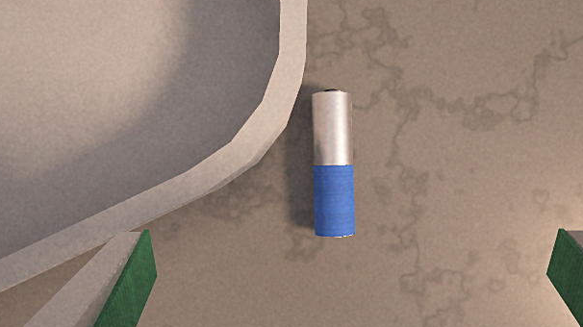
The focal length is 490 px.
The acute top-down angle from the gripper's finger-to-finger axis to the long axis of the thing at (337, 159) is 88 deg.
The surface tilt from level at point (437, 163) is 0 deg.
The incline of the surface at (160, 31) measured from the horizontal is 0 deg.
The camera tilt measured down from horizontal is 89 deg.
